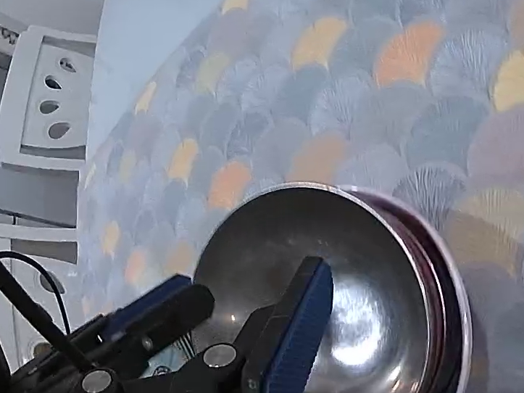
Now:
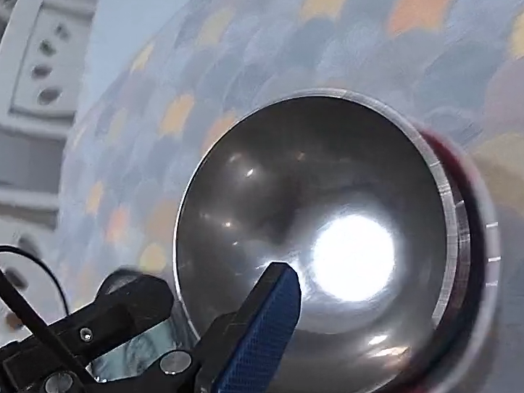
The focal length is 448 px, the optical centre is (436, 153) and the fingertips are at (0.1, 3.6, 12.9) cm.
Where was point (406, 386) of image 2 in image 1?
out of view
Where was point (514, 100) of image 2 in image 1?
[498, 155]
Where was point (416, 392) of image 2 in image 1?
out of view
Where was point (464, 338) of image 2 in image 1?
[454, 386]
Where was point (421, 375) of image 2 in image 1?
out of view
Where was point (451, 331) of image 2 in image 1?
[444, 379]
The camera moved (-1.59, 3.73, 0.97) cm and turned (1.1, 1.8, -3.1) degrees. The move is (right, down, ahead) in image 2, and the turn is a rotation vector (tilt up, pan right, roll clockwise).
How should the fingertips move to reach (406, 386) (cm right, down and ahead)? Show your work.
Match in image 1: out of view, so can't triangulate
Depth ≈ 15.4 cm
Right of the camera ≈ -1.2 cm
Down from the camera ≈ 8.8 cm
Offset = (right, down, depth) − fingertips = (-1.2, 8.8, 15.4) − (0.1, 3.6, 12.9) = (-1.3, 5.2, 2.5) cm
Would the fingertips close on that exact spot? no
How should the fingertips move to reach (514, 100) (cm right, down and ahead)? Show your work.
Match in image 1: (498, 155)
Lens distortion: small
Corrected for the turn = (498, 155) rotated by (-1.1, -1.8, 3.1) degrees = (483, 167)
Parallax in y = 167 − 100 = 67 px
Pixels from centre = 167 − 153 = 14 px
Depth = (focal length × move down − pixels from centre × move ahead) ÷ parallax = (448 × 3.73 − 14 × 0.97) ÷ 67 = (1671.04 − 13.58) ÷ 67 = 1657.46 ÷ 67 = 24.7 cm
Right of the camera = (x − centre x) × depth ÷ focal length = (514 − 436) × 24.7 ÷ 448 = 4.3 cm
Down from the camera = (y − centre y) × depth ÷ focal length = (100 − 153) × 24.7 ÷ 448 = -2.9 cm
Offset = (right, down, depth) − fingertips = (4.3, -2.9, 24.7) − (0.1, 3.6, 12.9) = (4.2, -6.5, 11.8) cm
Would the fingertips close on that exact spot? no
